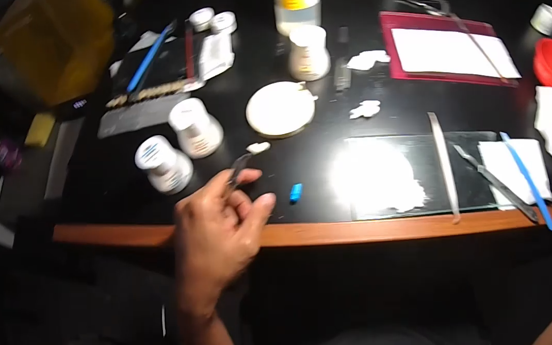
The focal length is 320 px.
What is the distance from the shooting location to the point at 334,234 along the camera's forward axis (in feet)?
1.045

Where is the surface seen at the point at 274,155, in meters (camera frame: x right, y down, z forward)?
(-0.001, -0.020, 0.374)

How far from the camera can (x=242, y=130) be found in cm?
40.8

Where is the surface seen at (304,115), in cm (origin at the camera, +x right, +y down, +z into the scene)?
(3.3, -7.0, 38.2)

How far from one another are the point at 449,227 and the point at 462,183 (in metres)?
0.057

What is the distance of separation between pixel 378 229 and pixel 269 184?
13.1 centimetres

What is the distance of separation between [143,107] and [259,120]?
187 millimetres

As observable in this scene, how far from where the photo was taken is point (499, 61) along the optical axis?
374 mm

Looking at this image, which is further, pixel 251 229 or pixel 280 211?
pixel 280 211

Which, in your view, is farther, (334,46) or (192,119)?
(334,46)

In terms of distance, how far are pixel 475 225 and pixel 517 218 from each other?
0.060m

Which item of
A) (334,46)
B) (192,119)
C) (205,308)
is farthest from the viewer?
(334,46)

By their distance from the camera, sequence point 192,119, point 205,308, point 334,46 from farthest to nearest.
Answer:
point 334,46 > point 192,119 > point 205,308

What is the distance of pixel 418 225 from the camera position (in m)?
0.306

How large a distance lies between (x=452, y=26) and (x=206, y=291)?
0.508 meters

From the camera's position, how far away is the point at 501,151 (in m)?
0.325

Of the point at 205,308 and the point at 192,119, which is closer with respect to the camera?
the point at 205,308

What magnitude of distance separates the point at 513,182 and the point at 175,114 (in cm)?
40.7

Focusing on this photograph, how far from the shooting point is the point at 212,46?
17.91 inches

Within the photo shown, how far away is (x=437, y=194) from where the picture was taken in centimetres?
31.6

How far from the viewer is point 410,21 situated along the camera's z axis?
43.2 centimetres

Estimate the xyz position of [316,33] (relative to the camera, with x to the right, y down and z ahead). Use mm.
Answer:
(43, -173, 366)

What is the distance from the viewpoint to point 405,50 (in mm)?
406
